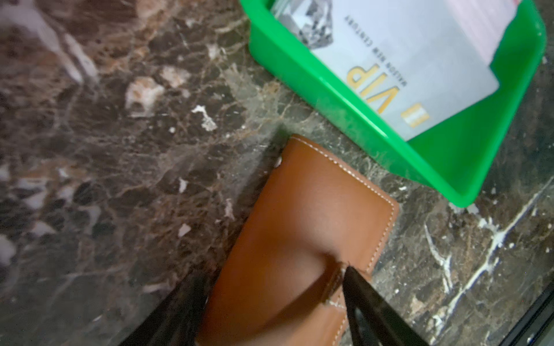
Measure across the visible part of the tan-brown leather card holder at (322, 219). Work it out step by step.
Physical span ~ 5.2 cm
Edges: (239, 235), (340, 283)
Apparent span = sqrt((340 - 239)**2 + (283 - 235)**2) = 112 px
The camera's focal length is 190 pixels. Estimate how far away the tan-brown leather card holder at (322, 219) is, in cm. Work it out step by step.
Distance = focal length * physical span / apparent span = 190 * 5.2 / 112 = 8.8 cm
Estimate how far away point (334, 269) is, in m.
0.09
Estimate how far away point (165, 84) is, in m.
0.08
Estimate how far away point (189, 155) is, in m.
0.09
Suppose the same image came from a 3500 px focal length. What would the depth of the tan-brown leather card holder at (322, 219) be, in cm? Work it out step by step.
Distance = focal length * physical span / apparent span = 3500 * 5.2 / 112 = 162.5 cm
